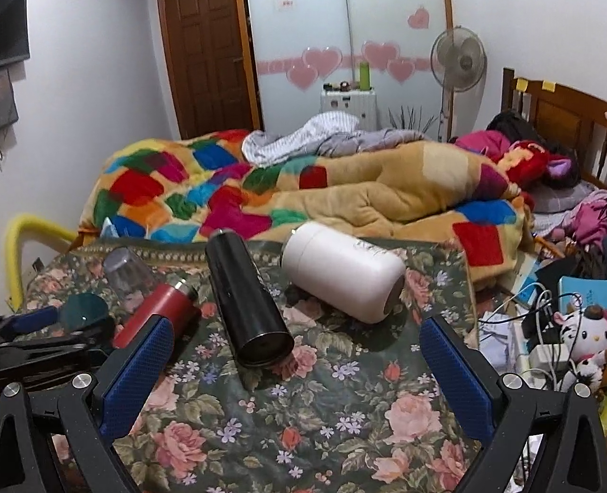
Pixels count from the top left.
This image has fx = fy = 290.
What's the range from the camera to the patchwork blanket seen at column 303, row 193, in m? 0.740
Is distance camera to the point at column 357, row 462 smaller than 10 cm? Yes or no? no
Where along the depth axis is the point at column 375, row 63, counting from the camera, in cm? 175.2
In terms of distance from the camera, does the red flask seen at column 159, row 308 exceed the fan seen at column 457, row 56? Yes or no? no
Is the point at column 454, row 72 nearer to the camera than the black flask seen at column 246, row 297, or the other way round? black flask seen at column 246, row 297
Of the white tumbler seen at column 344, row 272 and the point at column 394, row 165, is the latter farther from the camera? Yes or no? yes
